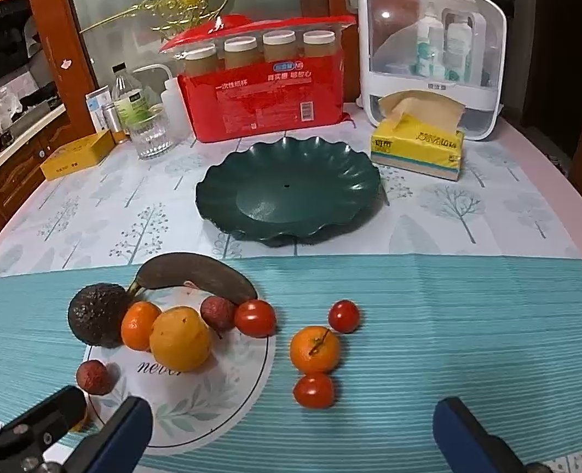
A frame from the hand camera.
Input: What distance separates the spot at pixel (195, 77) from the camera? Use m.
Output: 0.517 m
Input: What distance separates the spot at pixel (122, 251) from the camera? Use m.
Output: 0.409 m
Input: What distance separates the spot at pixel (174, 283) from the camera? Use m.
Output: 0.336 m
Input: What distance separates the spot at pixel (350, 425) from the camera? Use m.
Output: 0.218 m
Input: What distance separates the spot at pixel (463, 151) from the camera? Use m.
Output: 0.521 m
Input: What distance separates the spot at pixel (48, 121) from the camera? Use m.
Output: 1.424 m
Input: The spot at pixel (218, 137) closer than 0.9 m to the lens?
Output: yes
